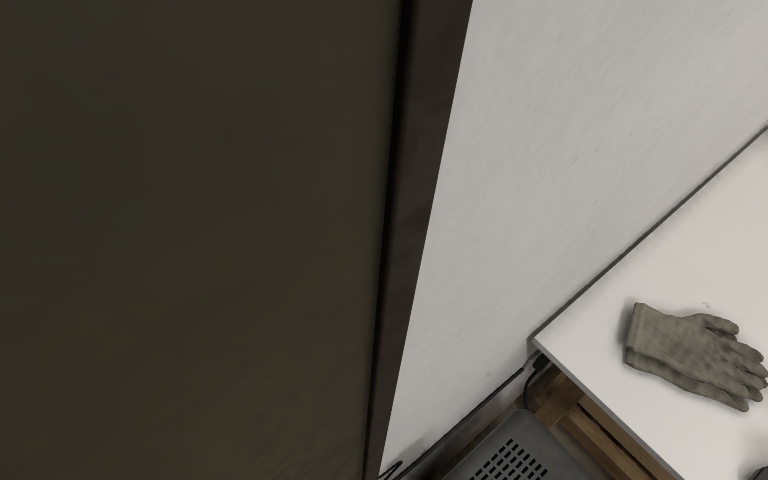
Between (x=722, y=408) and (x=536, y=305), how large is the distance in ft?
1.218

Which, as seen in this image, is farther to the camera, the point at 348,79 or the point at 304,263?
the point at 304,263

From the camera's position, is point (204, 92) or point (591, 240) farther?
point (591, 240)

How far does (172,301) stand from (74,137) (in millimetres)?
63

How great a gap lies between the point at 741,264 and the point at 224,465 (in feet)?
3.505

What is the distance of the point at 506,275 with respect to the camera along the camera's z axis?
53.2 centimetres

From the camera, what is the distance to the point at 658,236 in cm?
105.5

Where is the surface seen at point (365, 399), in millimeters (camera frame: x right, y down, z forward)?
(-12, 106, 364)

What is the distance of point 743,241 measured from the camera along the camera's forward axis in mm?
1059

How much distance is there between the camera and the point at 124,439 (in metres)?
0.184

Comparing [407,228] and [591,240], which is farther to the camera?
[591,240]

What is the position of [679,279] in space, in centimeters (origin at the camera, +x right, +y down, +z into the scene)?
(53.9, 7.2, 100.1)

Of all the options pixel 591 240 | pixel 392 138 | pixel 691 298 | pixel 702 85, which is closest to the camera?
pixel 392 138

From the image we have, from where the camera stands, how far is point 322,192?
16.5 cm

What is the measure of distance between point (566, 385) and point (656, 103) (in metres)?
1.051

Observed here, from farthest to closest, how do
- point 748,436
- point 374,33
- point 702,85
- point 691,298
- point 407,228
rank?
point 691,298
point 748,436
point 702,85
point 407,228
point 374,33

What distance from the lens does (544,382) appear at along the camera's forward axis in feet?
5.900

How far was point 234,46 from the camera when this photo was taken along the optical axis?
10.9cm

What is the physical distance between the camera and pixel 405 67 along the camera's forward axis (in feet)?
0.472

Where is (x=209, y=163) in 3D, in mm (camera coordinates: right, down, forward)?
(-40, -18, 126)

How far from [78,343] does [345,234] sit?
8.8 centimetres

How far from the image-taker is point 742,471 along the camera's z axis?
0.811m

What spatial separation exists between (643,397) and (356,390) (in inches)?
27.63
